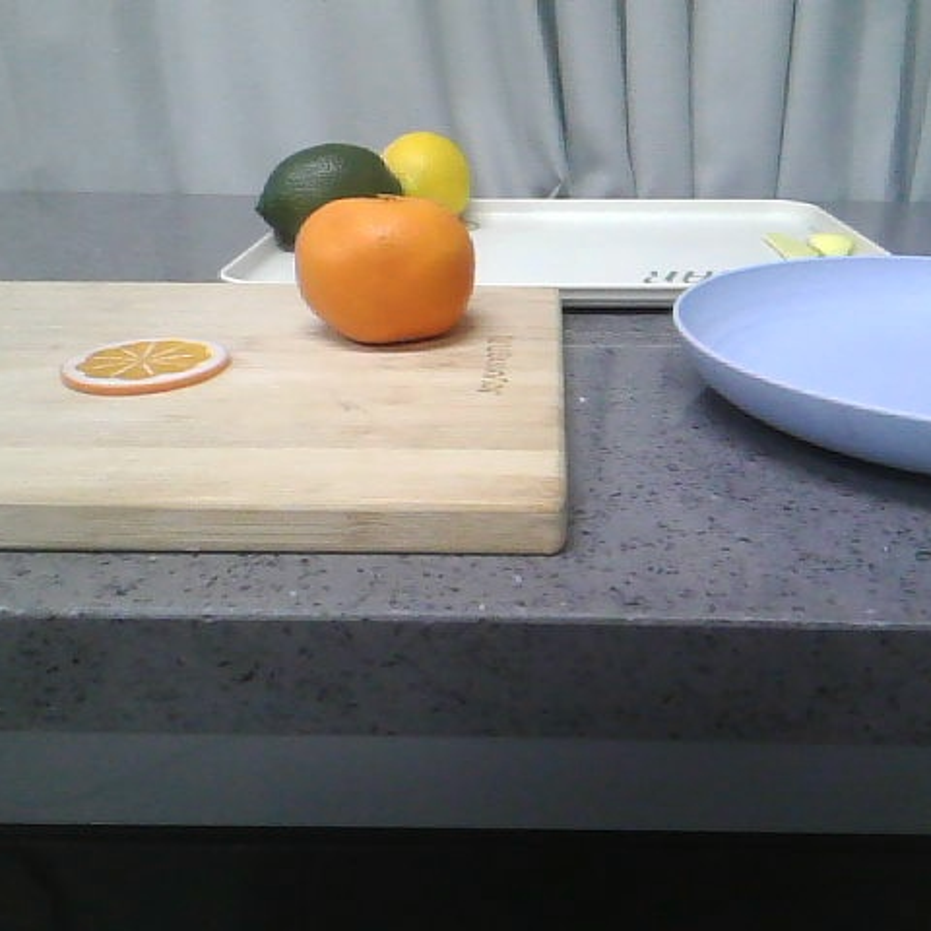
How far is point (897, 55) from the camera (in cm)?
81.1
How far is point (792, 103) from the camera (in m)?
0.80
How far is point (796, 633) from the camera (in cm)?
24.5
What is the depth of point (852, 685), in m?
0.25
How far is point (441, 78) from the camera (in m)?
0.82
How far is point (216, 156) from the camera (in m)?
0.84
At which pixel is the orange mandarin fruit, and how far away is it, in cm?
(367, 268), 36.7 cm
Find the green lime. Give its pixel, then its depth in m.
(309, 177), 0.588 m
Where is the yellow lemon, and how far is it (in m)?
(425, 165), 0.644 m
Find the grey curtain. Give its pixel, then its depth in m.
(538, 99), 0.794 m
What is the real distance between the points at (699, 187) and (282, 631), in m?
0.68
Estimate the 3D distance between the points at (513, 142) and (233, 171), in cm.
24.7
